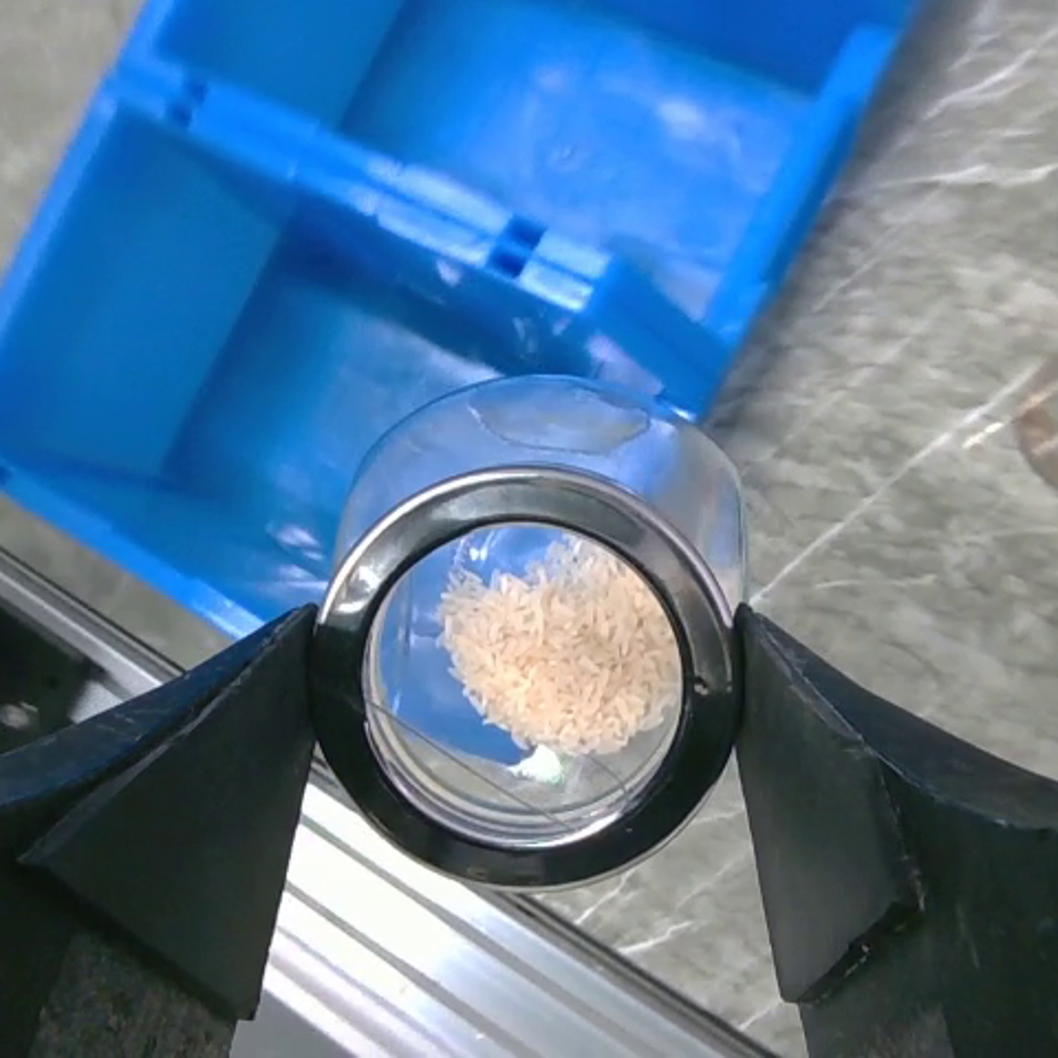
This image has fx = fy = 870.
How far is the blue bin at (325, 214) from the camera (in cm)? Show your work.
True span ≈ 24.5 cm
Opposite edges: (104, 82), (718, 389)
Apparent span = √((718 - 104)² + (389 - 82)²) = 686 px
Distance = focal length · true span / apparent span = 870 · 24.5 / 686 = 31.1 cm
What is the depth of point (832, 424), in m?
0.352
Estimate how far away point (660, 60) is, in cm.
37.9
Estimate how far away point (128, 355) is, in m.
0.360
